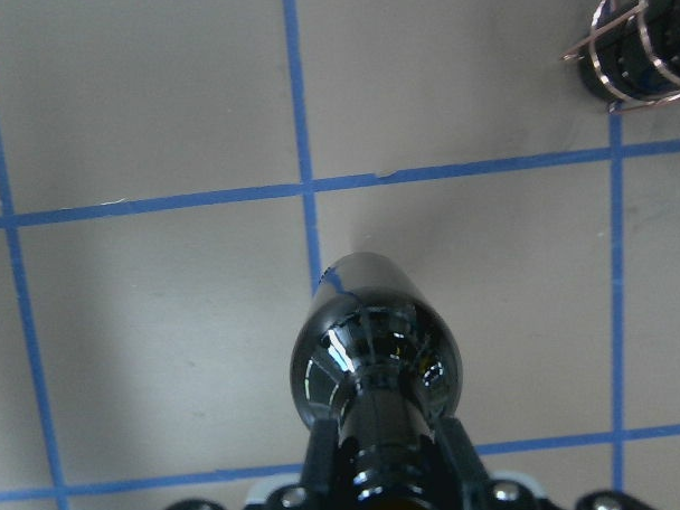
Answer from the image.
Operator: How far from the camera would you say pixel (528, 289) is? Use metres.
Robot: Approximately 0.422 metres
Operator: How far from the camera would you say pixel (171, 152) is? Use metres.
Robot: Approximately 0.411 metres
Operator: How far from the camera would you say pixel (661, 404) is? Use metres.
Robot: Approximately 0.435 metres
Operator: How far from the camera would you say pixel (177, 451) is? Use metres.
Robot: Approximately 0.449 metres
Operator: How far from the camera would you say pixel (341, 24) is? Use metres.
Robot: Approximately 0.394 metres
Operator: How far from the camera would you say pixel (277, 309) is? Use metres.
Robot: Approximately 0.428 metres
